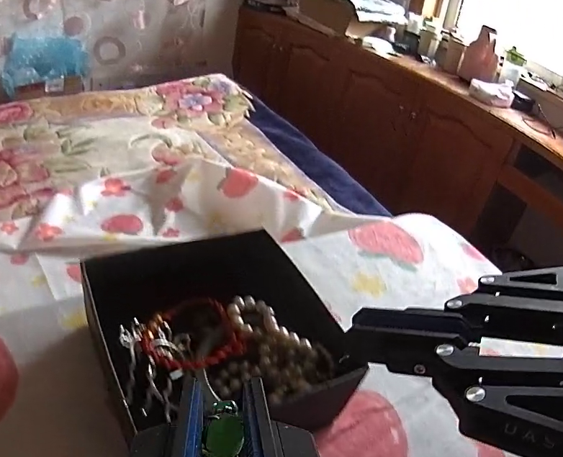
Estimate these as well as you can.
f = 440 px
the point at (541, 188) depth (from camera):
1.16 meters
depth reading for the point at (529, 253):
1.57 meters
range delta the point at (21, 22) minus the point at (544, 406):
1.39 meters
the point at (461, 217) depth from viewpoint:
1.41 meters
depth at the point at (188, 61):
2.08 meters
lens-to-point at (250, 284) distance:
0.31 meters
